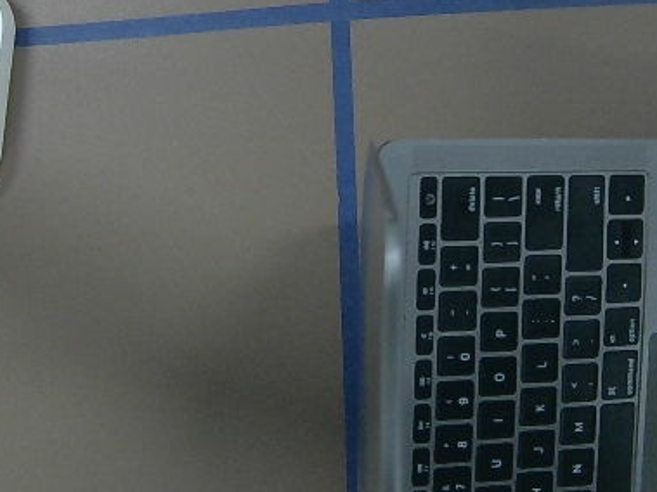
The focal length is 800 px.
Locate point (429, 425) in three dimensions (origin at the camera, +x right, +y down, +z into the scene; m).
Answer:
(0.044, 0.079, 0.362)

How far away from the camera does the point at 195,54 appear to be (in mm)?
412

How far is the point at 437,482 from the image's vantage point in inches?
14.44

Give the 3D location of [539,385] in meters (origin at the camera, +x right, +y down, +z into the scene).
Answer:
(0.094, 0.062, 0.365)

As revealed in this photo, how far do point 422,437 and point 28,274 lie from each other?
0.22 metres

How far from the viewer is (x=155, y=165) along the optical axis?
1.374 feet

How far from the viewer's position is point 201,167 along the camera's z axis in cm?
41.6

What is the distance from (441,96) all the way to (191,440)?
220mm

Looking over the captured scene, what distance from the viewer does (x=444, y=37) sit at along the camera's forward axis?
1.309 feet

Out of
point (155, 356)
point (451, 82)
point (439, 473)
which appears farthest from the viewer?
point (155, 356)

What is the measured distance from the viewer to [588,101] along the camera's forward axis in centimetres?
39.4

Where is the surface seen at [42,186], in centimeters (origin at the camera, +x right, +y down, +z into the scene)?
(-15.2, -3.2, 42.5)

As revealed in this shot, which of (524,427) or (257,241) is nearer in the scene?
(524,427)

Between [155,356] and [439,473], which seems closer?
[439,473]

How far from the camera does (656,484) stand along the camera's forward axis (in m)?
0.38

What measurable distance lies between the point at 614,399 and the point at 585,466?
3.3cm

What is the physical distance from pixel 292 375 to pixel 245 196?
3.75 inches

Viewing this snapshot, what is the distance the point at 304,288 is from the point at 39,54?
18.7 cm

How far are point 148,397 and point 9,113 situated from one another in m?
0.17

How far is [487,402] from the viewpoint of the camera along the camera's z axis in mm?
364

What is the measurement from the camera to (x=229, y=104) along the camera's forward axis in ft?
1.35

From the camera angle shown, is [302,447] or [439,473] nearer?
[439,473]

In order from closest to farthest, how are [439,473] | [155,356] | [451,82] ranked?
1. [439,473]
2. [451,82]
3. [155,356]
